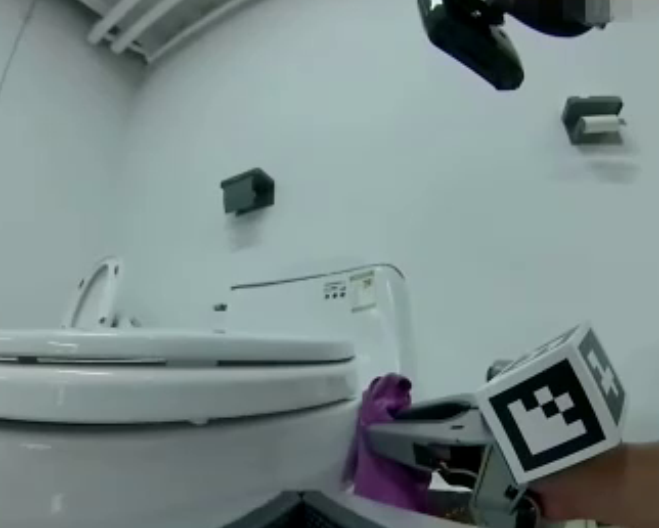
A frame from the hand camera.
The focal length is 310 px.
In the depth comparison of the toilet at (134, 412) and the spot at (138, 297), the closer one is the toilet at (134, 412).
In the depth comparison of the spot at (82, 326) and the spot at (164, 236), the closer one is the spot at (82, 326).
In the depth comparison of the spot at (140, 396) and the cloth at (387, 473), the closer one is the spot at (140, 396).
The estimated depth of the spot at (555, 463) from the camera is 0.131 metres.
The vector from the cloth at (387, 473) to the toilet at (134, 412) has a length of 0.228 metres.
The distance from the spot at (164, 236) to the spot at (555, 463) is 1.528 metres.
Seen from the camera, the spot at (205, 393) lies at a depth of 0.138 metres.
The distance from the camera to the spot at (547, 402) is 0.143 metres.
